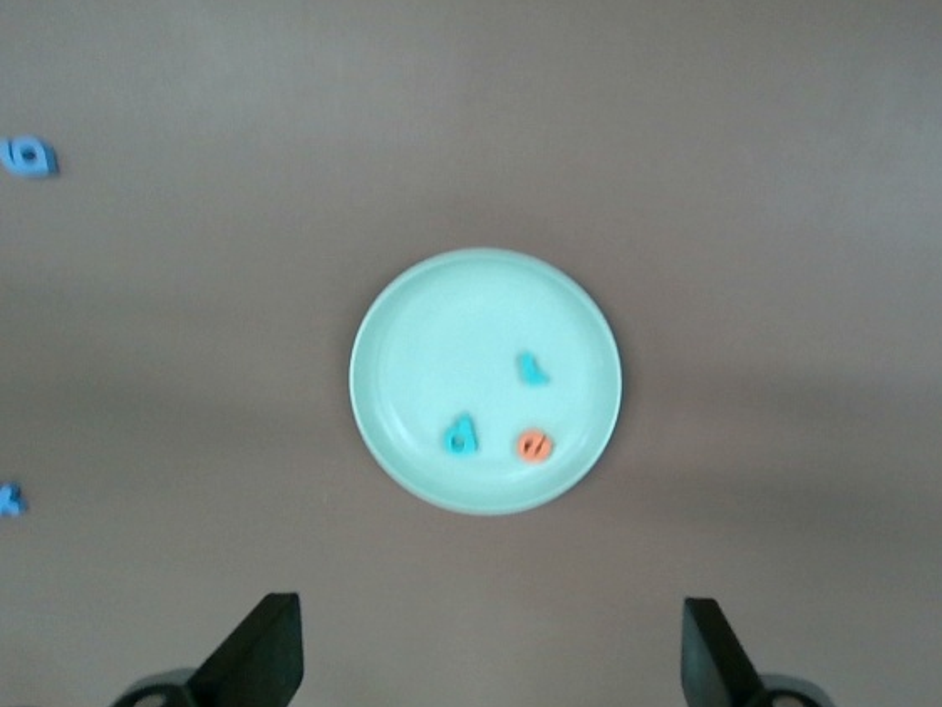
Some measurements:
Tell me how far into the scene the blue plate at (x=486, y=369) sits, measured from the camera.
Roughly 490 mm from the viewpoint.

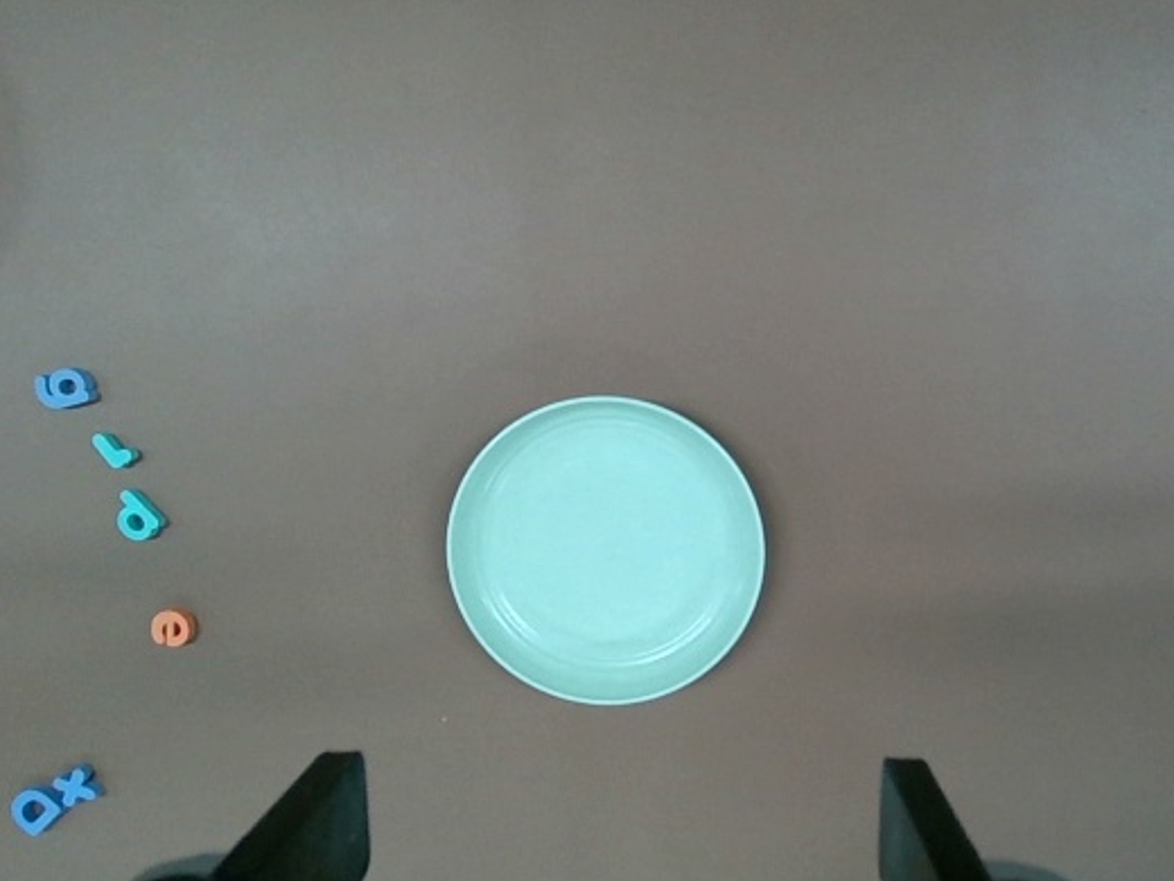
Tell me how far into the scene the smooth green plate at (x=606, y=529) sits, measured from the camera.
Roughly 562 mm from the viewpoint.

